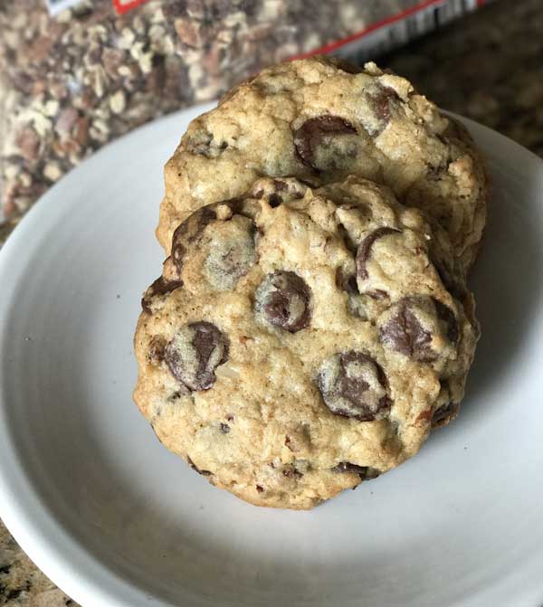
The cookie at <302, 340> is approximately 70 mm in width.
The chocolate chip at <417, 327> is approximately 15 mm in width.
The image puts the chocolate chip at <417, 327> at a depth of 257 mm.
